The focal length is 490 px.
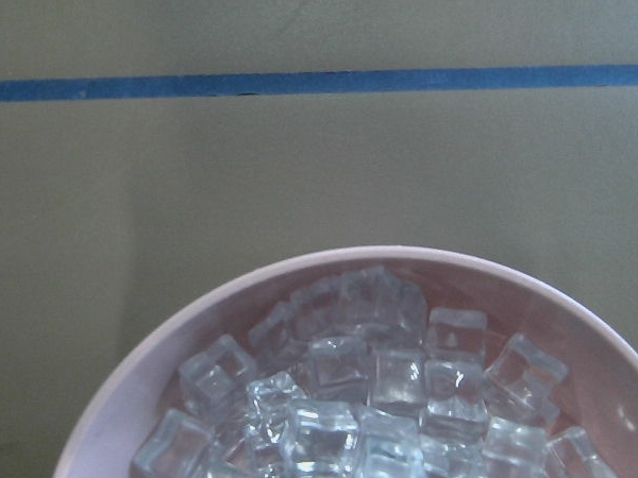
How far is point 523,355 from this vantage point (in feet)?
0.615

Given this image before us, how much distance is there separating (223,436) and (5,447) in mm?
127

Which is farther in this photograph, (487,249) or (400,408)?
(487,249)

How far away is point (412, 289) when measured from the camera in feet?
0.586

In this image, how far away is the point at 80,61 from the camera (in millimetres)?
234

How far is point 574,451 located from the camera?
0.613 ft

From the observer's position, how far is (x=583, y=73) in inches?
9.39

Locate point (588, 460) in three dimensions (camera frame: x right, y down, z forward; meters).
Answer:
(0.102, 0.084, 0.185)

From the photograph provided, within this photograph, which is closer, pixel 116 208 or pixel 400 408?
pixel 400 408

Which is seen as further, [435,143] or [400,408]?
[435,143]

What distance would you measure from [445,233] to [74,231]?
0.586 feet

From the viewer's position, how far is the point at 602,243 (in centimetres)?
24.1

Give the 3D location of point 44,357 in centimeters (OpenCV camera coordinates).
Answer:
(-13.3, 5.7, 23.8)

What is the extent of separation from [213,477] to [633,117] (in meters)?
0.252

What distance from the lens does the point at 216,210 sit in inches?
9.34

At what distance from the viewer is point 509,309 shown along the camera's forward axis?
178 millimetres

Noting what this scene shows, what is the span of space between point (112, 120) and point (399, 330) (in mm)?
166

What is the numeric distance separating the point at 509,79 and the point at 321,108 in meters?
0.092

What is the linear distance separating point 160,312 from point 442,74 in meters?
0.179

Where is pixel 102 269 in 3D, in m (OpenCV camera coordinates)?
(-0.104, 0.015, 0.237)

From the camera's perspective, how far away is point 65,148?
23.5 cm
